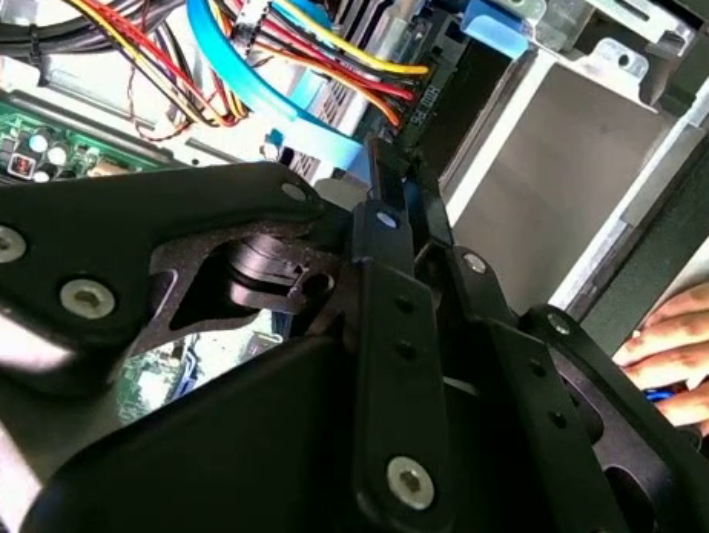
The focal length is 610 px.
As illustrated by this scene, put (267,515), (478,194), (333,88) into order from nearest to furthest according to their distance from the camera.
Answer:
(267,515)
(333,88)
(478,194)

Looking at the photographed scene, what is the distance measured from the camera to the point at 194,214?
0.092 m

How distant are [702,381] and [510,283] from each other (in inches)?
9.13

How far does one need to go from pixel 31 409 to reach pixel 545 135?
23.6 cm

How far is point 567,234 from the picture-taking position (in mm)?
223

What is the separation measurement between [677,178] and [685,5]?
4.7 centimetres

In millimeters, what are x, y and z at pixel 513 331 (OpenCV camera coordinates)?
(27, 11, 104)

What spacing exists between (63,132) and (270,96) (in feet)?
0.620

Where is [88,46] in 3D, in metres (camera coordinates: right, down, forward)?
(-0.108, -0.089, 0.241)

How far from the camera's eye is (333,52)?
0.152 metres

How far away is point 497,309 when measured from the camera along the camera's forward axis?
11.7 cm

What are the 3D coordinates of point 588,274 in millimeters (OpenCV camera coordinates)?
(70, 2, 182)

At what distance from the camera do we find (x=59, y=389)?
69 millimetres

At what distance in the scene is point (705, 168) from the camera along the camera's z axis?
162 millimetres

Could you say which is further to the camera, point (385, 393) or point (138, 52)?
point (138, 52)

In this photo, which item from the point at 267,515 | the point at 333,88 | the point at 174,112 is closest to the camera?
the point at 267,515

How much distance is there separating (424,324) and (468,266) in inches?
1.47

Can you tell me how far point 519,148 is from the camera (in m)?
0.278

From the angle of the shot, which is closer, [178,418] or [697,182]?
[178,418]

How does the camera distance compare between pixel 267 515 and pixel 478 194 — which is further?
pixel 478 194

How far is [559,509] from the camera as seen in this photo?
0.072 m

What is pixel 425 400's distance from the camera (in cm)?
7.8

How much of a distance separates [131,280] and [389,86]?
0.332 feet
